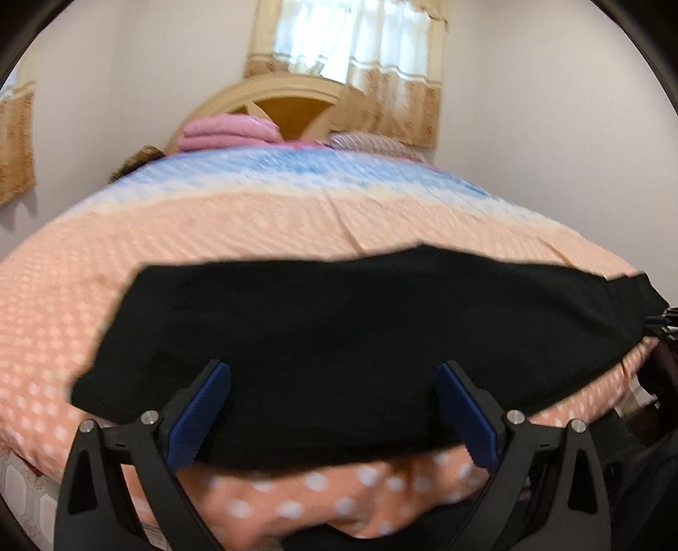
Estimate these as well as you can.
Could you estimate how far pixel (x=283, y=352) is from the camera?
12.7cm

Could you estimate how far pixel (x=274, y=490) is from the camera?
8.8cm

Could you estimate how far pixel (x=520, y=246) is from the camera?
31.5cm

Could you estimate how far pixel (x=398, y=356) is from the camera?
13.1cm

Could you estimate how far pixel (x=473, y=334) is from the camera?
14.8cm

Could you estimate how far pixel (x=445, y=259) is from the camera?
20.4cm

